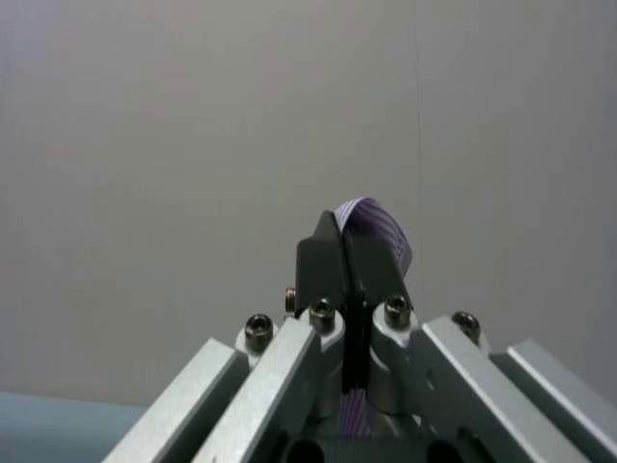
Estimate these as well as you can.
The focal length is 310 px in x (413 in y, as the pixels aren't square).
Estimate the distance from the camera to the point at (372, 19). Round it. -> 66 centimetres
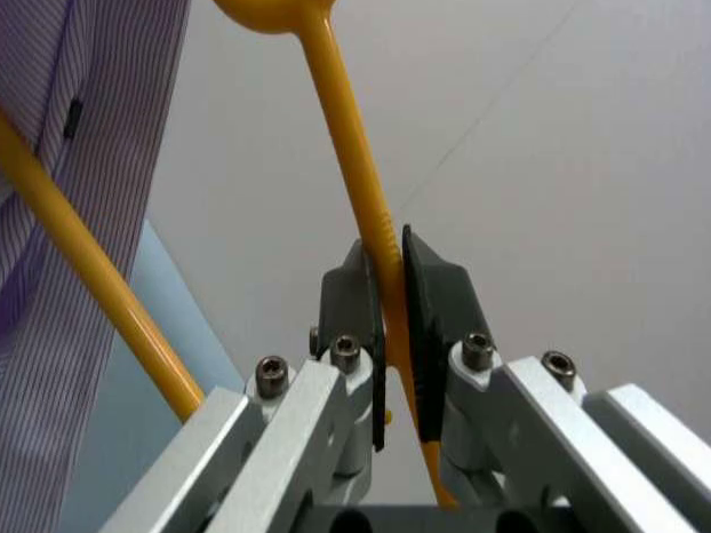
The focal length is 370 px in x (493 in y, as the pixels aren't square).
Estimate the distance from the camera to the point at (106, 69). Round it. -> 14 centimetres
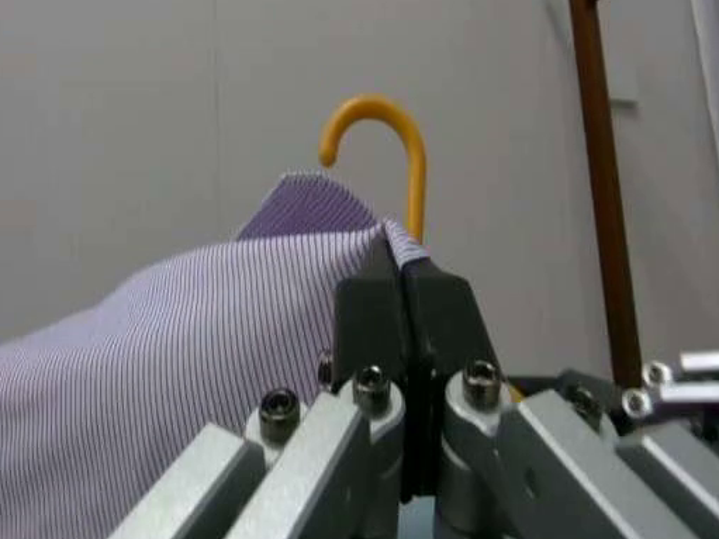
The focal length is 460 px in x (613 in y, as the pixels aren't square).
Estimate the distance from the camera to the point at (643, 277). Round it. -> 95 centimetres
